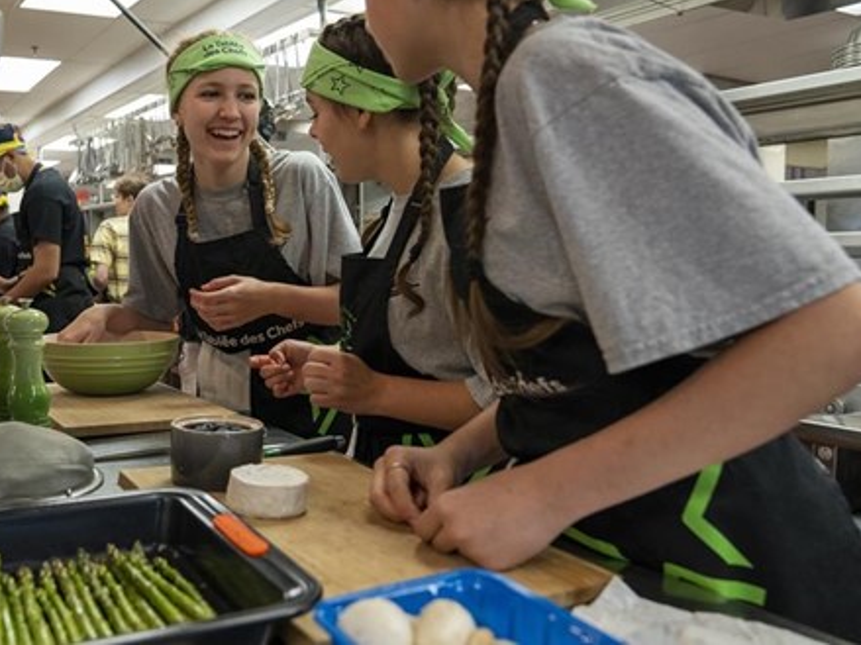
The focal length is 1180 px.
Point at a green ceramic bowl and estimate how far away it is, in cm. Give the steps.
Location: (110, 363)
Opposite edges: (46, 369), (175, 355)
Apparent span = sqrt((175 - 46)^2 + (369 - 355)^2) = 130 px
Actual span: about 24.0 cm
Distance = focal length * actual span / apparent span = 1180 * 24.0 / 130 = 217.8 cm
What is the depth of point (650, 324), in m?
1.144
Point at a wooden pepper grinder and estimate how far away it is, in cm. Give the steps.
Location: (28, 365)
Opposite edges: (26, 300), (32, 424)
Apparent span = sqrt((32 - 26)^2 + (424 - 300)^2) = 124 px
Actual span: about 19.8 cm
Distance = focal length * actual span / apparent span = 1180 * 19.8 / 124 = 188.4 cm
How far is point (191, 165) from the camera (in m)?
2.443
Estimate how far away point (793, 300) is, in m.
1.111
